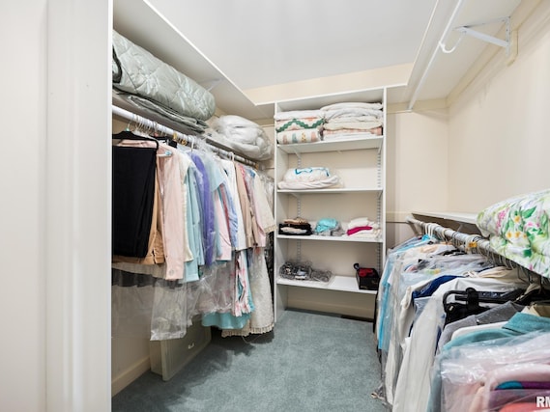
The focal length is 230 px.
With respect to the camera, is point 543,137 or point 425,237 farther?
point 425,237

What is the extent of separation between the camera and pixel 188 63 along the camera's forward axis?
56.6 inches

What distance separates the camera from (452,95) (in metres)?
1.88

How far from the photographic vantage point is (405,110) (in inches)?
82.8

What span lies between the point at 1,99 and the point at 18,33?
0.20 metres

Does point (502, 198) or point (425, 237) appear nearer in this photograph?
point (502, 198)

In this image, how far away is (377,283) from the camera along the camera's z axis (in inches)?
73.6

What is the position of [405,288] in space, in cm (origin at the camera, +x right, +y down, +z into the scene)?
(50, 32, 89)

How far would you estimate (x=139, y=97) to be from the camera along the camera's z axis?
3.55ft

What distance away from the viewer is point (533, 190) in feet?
3.31

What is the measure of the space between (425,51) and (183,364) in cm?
247

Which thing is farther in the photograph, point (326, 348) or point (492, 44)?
point (326, 348)

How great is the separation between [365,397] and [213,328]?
124cm

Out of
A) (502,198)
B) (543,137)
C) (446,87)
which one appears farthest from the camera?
(446,87)

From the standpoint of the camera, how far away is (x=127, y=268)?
1025 mm

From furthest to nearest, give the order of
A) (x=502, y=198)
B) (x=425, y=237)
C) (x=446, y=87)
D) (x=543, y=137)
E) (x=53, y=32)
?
(x=446, y=87)
(x=425, y=237)
(x=502, y=198)
(x=543, y=137)
(x=53, y=32)

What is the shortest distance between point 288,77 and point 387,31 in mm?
896

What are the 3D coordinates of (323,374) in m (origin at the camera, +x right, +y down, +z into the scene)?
(0.30, 1.05, 1.45)

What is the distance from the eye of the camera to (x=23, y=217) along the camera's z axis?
0.66 metres

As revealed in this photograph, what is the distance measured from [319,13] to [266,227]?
144cm

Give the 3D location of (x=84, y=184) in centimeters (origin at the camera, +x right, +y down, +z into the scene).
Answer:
(-51, -6, 61)

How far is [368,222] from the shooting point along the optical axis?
6.58 ft

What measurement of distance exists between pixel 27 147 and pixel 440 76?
7.35ft
